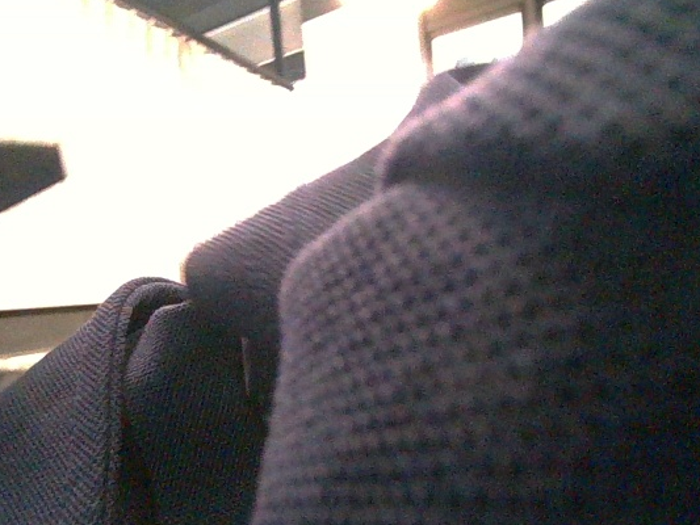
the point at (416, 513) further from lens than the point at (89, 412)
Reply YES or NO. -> NO
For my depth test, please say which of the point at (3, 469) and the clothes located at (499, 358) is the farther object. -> the point at (3, 469)
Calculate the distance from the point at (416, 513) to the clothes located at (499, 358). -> 16 mm
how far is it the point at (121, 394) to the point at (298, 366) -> 34 mm
